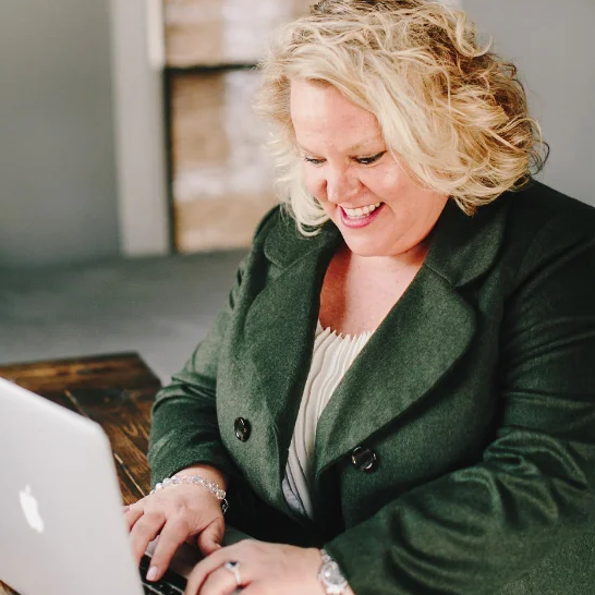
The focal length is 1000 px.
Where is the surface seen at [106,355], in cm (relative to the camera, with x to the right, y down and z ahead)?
(-57, 18, 300)

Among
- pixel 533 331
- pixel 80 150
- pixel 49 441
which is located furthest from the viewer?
pixel 80 150

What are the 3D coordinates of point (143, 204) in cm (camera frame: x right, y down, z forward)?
(-89, -54, 578)

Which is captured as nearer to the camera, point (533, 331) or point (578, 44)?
point (533, 331)

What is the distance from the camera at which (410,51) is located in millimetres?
1322

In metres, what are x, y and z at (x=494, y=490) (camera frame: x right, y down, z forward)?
(0.24, 0.24, 1.22)

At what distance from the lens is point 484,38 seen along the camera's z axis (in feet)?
15.4

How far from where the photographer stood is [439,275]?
1422 mm

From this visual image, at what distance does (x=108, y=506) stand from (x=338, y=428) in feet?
1.71

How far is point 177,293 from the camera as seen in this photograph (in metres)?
5.08

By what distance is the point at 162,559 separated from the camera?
1.26 meters

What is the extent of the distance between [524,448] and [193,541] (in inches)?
18.3

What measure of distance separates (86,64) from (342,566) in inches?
189

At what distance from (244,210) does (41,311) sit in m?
1.69

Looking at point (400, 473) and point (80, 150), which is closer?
point (400, 473)

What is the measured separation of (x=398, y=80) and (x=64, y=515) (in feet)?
2.30

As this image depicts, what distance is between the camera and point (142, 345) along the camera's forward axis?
13.9 ft

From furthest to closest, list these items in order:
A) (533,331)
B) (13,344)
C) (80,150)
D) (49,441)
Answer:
(80,150) → (13,344) → (533,331) → (49,441)

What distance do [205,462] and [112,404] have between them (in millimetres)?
912

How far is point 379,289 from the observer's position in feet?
5.21

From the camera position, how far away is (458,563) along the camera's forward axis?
1.20 meters

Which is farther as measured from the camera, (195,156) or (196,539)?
(195,156)

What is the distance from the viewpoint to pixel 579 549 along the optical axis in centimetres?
138
